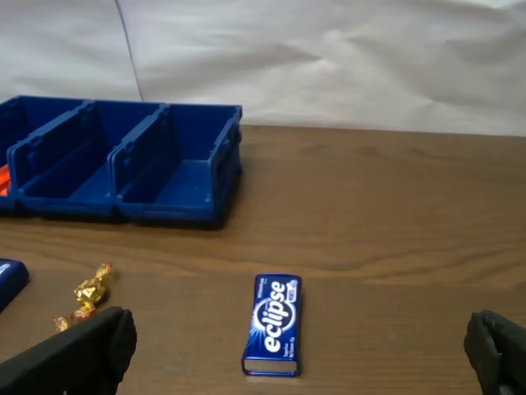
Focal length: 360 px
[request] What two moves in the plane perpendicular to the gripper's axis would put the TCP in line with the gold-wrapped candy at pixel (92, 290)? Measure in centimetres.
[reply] 17 centimetres to the left; 13 centimetres down
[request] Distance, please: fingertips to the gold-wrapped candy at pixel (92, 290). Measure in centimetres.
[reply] 26 centimetres
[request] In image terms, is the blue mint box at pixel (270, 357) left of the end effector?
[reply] yes
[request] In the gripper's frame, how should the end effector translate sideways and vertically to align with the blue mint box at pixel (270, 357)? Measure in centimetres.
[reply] 2 centimetres to the left; 13 centimetres down
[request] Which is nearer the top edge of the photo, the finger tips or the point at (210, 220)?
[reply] the point at (210, 220)
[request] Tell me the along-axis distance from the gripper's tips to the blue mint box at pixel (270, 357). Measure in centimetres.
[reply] 9 centimetres
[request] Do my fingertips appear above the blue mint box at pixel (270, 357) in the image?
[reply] yes
